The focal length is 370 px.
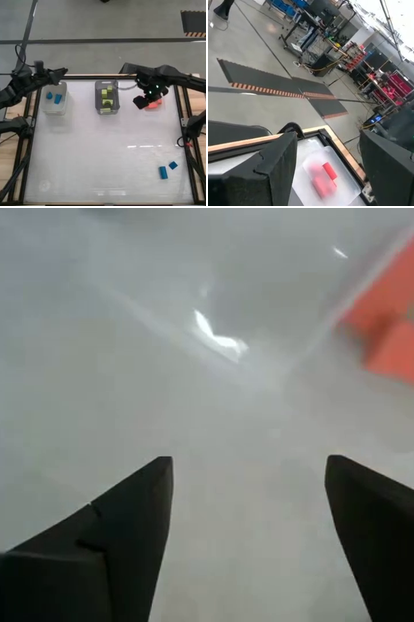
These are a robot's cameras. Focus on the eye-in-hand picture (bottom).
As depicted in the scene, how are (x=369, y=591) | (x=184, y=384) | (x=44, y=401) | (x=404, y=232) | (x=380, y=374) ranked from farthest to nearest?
(x=44, y=401) > (x=184, y=384) > (x=380, y=374) > (x=404, y=232) > (x=369, y=591)

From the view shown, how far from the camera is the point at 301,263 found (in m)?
0.219

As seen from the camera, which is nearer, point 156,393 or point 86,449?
point 156,393

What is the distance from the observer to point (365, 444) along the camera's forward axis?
0.249 m

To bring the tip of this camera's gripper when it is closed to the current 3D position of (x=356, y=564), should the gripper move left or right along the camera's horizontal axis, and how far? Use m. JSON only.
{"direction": "right", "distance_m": 0.021}

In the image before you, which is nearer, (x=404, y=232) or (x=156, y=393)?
(x=404, y=232)

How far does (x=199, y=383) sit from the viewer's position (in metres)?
0.258

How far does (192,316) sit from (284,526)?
6.66 inches

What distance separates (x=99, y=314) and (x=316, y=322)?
0.469ft

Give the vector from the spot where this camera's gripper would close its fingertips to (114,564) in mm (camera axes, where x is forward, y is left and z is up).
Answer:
(-46, 31, -6)

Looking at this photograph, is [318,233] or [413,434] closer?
[318,233]

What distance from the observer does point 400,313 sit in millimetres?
203

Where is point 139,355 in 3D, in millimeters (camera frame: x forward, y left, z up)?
(260, 46, 41)

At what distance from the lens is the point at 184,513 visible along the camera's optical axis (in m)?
0.300

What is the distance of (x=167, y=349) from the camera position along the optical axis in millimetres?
255

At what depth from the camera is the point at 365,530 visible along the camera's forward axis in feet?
0.275

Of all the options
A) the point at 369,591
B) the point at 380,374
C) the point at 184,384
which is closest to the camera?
the point at 369,591

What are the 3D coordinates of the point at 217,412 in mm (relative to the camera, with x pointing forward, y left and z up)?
(263, -8, 2)

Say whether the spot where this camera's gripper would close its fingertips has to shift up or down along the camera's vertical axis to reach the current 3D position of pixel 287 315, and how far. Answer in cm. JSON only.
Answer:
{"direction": "up", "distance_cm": 8.0}

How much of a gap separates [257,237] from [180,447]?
15.1 centimetres

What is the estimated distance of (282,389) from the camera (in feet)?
0.812

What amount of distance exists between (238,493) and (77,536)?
0.228 metres

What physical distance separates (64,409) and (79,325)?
0.066m

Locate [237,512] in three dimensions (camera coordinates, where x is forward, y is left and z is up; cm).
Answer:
(28.9, -2.4, -7.5)

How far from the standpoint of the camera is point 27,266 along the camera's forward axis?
0.254 meters

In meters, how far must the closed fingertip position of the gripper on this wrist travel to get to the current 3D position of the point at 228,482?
0.176

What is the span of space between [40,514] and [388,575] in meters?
0.317
